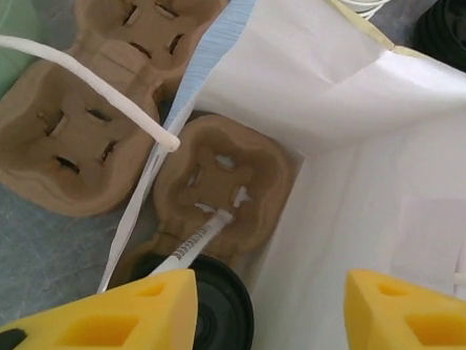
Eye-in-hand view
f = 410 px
(1) to reach the takeout coffee located at (215, 321) the gripper should move how much each direction in its frame
(in centimeters)
Solution: It needs 3.2 cm to the left, 13.5 cm down and 10.3 cm forward.
(2) Checking: how far is the paper gift bag located at (384, 154) from my camera right now (centimeters)?
Solution: Looks like 23.1 cm.
(3) Should the TCP slide left or right to align with the wrapped straw located at (195, 239)?
Solution: From what I can see, left.
(4) If the hand keeps moving straight where it points, how far until the fingertips are level with the wrapped straw located at (195, 239) (centimeters)?
Solution: Estimated 18.3 cm.
(5) quick check: the paper gift bag located at (384, 154) left or right of the tool tip
Solution: It's right for the paper gift bag located at (384, 154).
(6) Please estimate the fingertips' distance from the brown pulp carrier located at (222, 187). (in centimeters)
Solution: My estimate: 29.3 cm.
